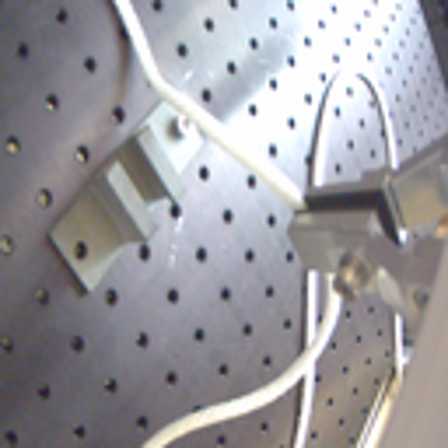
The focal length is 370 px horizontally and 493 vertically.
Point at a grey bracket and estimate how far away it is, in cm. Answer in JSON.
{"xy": [117, 211], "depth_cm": 15.9}
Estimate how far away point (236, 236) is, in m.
0.22
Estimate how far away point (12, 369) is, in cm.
14.4
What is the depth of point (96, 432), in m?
0.17
